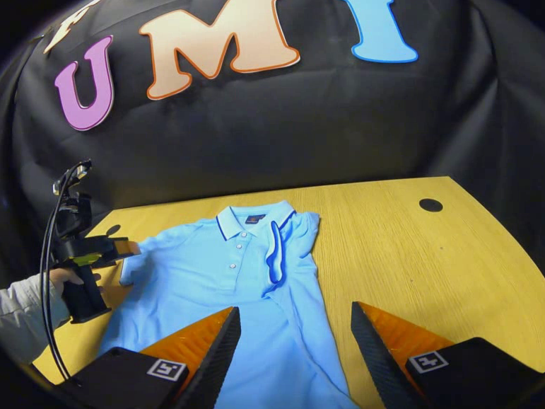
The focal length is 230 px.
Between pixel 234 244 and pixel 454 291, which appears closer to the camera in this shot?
pixel 454 291

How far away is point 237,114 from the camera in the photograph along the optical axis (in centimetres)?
46.9

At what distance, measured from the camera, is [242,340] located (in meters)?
0.24

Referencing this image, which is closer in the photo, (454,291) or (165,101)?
(454,291)

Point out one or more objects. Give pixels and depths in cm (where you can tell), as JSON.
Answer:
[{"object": "pale sleeve", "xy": [10, 303]}, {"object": "light blue polo shirt", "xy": [208, 285], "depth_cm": 33.6}, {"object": "wooden table", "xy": [441, 264], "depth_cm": 27.2}]

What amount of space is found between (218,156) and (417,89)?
1.719ft

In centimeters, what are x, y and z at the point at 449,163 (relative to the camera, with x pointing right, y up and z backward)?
(52.0, 14.5, -50.7)

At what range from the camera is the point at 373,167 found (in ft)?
1.73

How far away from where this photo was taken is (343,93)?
1.389 feet

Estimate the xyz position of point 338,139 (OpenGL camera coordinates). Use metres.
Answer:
(0.152, 0.173, -0.492)

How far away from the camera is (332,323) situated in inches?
9.54

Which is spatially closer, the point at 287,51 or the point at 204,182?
the point at 287,51

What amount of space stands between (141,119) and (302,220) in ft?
1.62

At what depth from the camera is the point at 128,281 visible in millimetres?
359

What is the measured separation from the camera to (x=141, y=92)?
42.0cm

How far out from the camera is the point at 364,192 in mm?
498

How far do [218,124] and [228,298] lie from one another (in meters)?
0.41

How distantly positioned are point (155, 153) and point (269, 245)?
1.370 feet
